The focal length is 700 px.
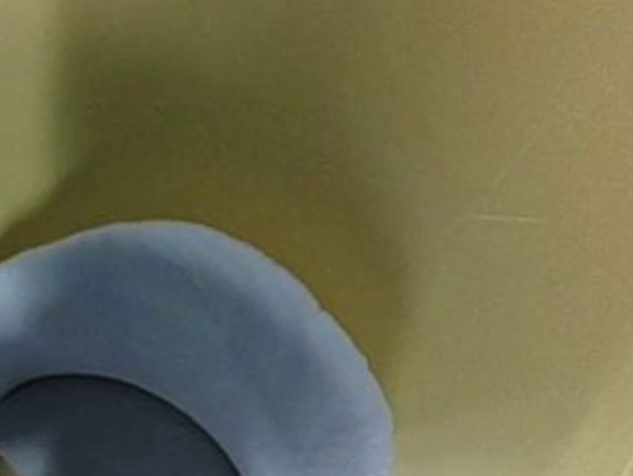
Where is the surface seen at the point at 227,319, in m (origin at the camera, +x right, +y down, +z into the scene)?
(-0.011, 0.010, 0.089)

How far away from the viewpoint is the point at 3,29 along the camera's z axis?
0.080 metres

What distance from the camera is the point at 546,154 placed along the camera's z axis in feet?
0.255

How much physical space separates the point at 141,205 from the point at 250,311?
19 millimetres

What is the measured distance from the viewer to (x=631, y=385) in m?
0.087

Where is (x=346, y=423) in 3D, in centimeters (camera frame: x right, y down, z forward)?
(0.4, 2.4, 9.1)

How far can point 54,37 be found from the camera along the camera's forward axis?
8.0 centimetres

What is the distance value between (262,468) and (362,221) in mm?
39

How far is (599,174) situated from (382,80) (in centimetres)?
2.7

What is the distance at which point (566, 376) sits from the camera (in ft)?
0.289

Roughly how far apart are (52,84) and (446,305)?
5.6cm

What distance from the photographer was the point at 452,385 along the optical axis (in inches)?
3.58

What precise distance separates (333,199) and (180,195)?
1.9cm

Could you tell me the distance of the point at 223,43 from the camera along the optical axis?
0.256ft

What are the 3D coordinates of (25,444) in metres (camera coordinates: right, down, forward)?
(-0.041, 0.029, 0.091)

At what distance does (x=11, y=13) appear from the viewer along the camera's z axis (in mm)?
79

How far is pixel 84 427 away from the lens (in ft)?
0.303
